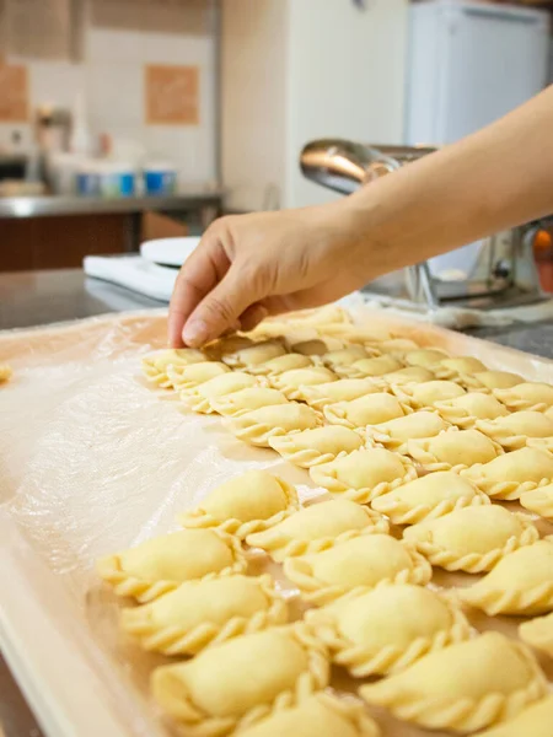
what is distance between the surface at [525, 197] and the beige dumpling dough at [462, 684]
335mm
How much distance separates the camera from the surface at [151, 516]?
646mm
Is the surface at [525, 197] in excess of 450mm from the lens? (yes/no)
Yes
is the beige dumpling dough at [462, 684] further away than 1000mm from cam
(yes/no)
No
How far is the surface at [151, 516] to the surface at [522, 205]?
296mm
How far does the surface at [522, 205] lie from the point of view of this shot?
749mm
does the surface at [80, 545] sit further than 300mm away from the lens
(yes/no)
Yes
